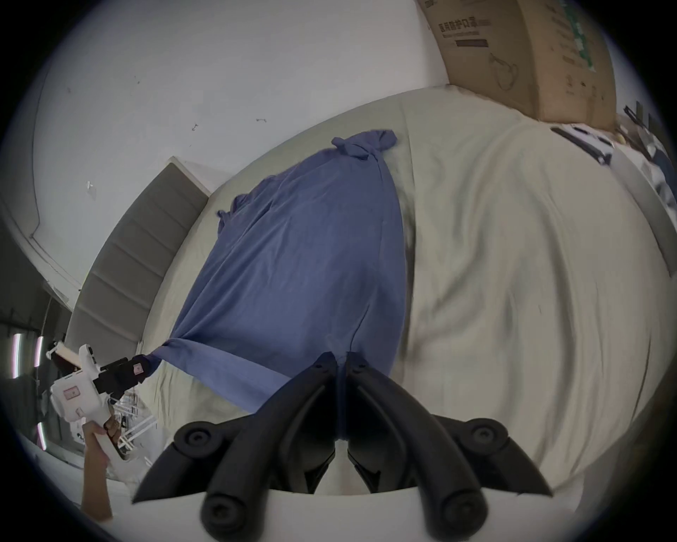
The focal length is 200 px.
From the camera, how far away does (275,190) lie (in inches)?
16.04

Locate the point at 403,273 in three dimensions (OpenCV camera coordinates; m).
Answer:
(0.065, 0.003, 0.191)

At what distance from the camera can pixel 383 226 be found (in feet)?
0.733

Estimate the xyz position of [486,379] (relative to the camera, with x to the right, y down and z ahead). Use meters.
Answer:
(0.122, 0.089, 0.119)

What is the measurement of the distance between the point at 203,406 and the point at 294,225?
1.082ft

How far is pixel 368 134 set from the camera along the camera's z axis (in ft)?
1.161

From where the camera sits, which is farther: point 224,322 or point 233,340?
point 224,322

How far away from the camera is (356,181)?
0.958ft

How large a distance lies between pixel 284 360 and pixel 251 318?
8.2 cm

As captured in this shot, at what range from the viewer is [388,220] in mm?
227

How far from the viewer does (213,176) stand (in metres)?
0.991

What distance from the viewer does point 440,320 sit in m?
0.164

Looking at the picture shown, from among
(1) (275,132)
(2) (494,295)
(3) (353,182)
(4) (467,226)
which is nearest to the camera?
(2) (494,295)

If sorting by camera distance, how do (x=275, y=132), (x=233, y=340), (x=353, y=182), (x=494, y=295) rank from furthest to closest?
(x=275, y=132) → (x=353, y=182) → (x=233, y=340) → (x=494, y=295)

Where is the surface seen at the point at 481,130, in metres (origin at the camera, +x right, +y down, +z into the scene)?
(0.298, -0.292, 0.277)

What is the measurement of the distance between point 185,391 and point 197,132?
47.17 inches

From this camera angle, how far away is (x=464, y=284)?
0.546ft

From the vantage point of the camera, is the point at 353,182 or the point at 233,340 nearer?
the point at 233,340

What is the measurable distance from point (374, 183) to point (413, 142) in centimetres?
18.5

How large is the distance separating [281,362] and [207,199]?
126.0 centimetres

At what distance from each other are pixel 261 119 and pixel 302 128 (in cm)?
21.2

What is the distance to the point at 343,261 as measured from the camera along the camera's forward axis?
22.1 cm

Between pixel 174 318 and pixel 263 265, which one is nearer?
pixel 263 265
